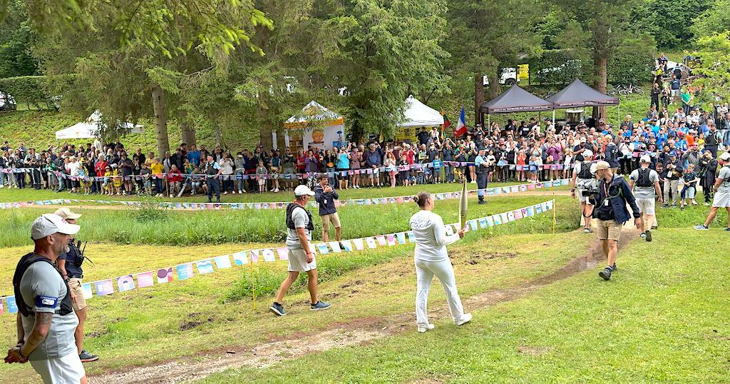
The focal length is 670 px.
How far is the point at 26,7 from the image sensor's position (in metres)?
9.84

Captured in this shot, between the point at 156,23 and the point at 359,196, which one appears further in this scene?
the point at 359,196

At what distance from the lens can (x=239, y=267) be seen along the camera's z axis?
14.2m

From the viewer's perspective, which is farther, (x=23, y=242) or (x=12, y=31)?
(x=12, y=31)

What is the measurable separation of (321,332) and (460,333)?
1.84 meters

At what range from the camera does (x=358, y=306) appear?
10.3 m

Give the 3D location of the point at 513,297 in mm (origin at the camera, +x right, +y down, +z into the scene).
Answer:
(2254, 1594, 10172)

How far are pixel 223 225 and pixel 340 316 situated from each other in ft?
28.9

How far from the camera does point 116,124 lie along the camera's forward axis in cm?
2852

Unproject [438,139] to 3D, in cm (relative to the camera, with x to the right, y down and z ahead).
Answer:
(308, -221, 2828)

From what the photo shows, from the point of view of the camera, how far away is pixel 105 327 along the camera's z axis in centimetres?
1030

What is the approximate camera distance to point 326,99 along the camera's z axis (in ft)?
79.3

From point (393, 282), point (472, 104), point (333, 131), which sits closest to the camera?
point (393, 282)

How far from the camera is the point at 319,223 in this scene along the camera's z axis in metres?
17.9

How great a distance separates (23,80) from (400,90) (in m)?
31.7

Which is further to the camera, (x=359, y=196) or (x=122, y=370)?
(x=359, y=196)

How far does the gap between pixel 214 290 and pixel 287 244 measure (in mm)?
3081

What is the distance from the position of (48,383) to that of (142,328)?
196 inches

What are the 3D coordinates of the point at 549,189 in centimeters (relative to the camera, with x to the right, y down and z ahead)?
(616, -8, 2244)

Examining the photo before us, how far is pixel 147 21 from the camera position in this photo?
9836 mm

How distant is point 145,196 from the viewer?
24.1m

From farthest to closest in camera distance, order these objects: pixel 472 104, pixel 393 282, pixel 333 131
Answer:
pixel 472 104 > pixel 333 131 > pixel 393 282

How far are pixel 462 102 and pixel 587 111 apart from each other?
7633 mm
